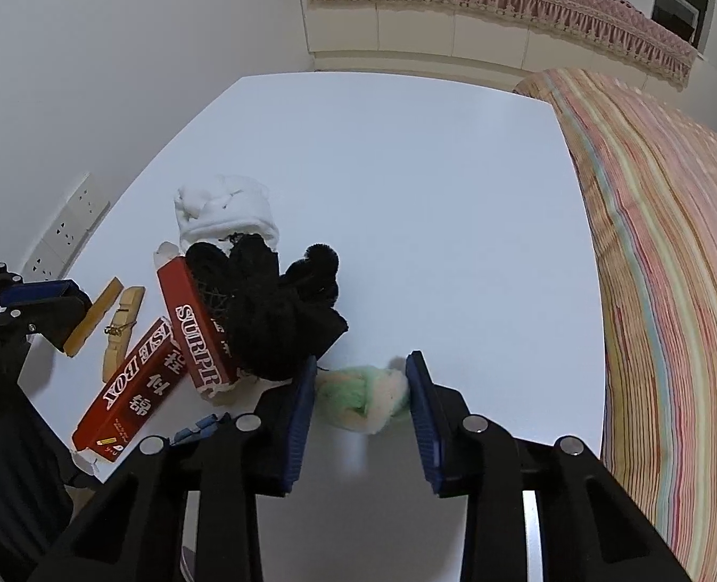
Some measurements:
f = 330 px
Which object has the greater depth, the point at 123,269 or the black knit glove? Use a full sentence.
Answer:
Of the point at 123,269 and the black knit glove, the one farther from the camera is the point at 123,269.
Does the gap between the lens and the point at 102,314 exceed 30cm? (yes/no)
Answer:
No.
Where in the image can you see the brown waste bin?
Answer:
I don't see a brown waste bin.
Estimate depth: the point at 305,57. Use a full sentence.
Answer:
Along the camera's viewing axis, the point at 305,57 is 127.8cm out.
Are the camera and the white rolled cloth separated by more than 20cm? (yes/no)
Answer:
No.
